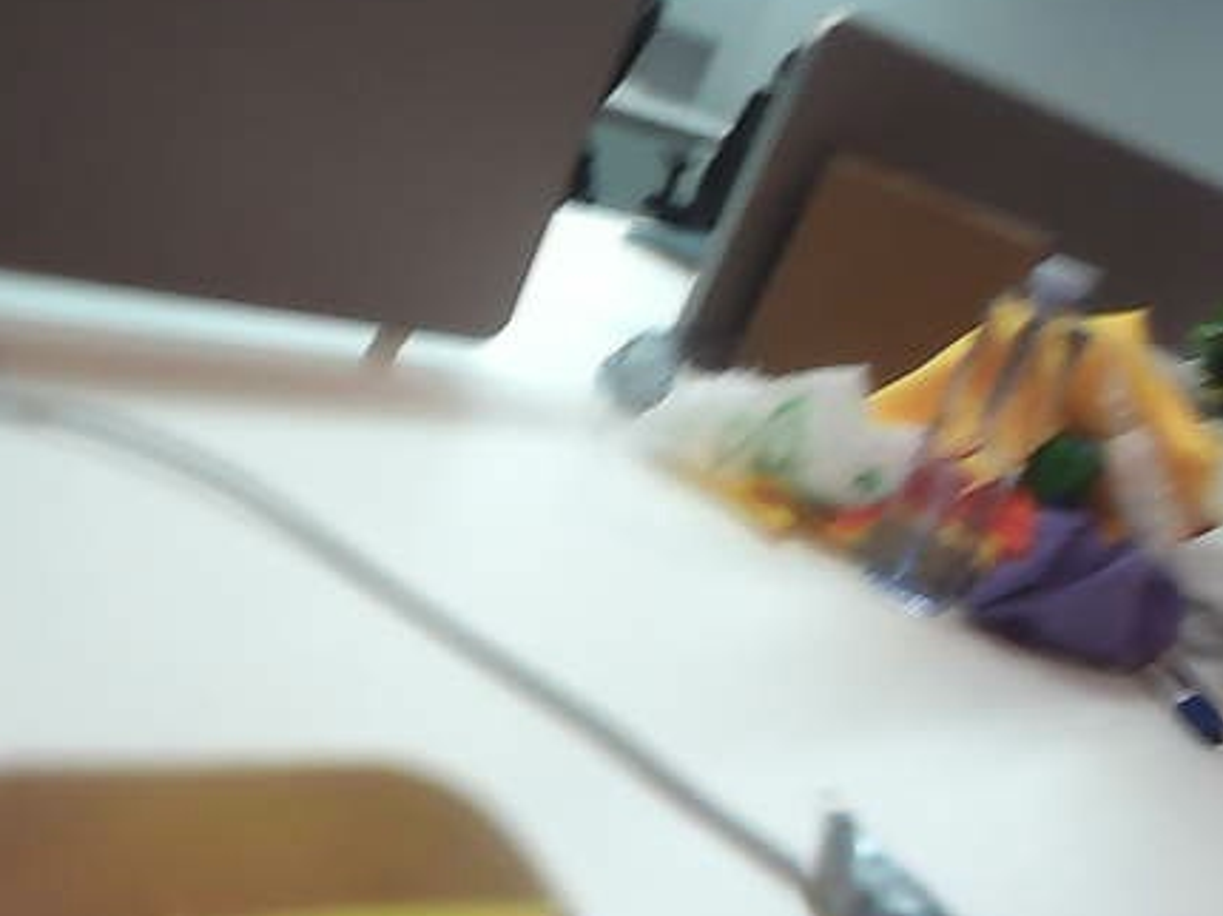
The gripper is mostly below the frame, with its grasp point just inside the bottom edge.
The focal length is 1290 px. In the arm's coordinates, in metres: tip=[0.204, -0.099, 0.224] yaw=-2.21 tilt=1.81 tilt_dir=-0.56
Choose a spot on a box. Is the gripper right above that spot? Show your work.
Box: pixel (4, 851)
Where the gripper would land: below the image
Error right in the image ≈ -0.054 m
Error up in the image ≈ 0.204 m
Image right, in the arm's axes = (cos(yaw), sin(yaw)) = (cos(-2.21), sin(-2.21)) = (-0.597, -0.803)
Image up, in the arm's axes = (-sin(yaw), cos(yaw)) = (0.803, -0.597)
Move = error right · image right + error up · image up = -0.054 · (-0.597, -0.803) + 0.204 · (0.803, -0.597) = (0.196, -0.078) m
New position = tip + move = (0.204, -0.099) + (0.196, -0.078) = (0.400, -0.177) m
Distance to move = √(0.196² + (-0.078)²) = 0.211 m
Lined up (within 0.02 m)? 0.211 ≥ 0.02, so no
